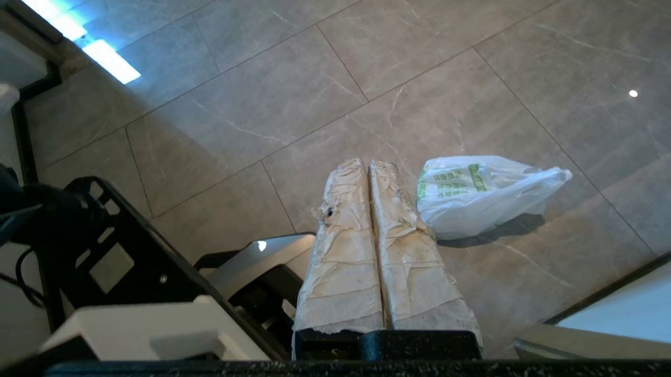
Query: Tell me if the bag at column 478, row 190 is wider than 7 cm.
Result: Yep
Query: Tell me how long the bag at column 478, row 190 is, end to end. [cm] No need to be exact.
Result: 29
Query: camera to the bag at column 478, row 190 distance pls
[cm] No need to be exact.
Result: 80
